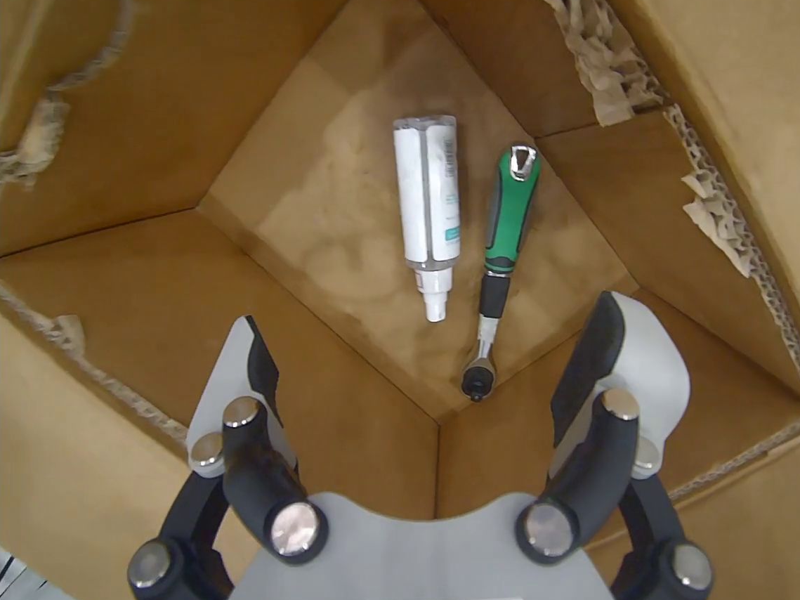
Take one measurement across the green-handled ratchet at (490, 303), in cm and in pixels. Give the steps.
Actual span ≈ 20.6 cm
Endpoints: (470, 398), (524, 144)
Span in the image = √((524 - 470)² + (398 - 144)²) = 260 px
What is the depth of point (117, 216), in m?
0.19
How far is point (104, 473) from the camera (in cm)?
14.3
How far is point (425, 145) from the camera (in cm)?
20.8
